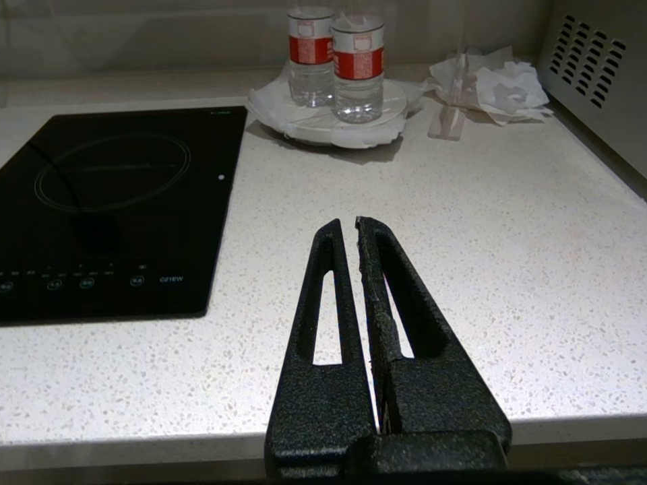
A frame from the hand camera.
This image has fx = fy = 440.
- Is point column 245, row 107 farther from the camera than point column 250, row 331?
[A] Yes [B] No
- [A]
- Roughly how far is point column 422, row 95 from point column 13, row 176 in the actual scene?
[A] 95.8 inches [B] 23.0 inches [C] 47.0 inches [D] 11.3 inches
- [B]
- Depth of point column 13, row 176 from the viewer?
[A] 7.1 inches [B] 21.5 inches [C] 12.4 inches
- [B]
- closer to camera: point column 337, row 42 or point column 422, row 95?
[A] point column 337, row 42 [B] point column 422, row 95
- [A]
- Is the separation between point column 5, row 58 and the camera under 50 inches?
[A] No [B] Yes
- [B]
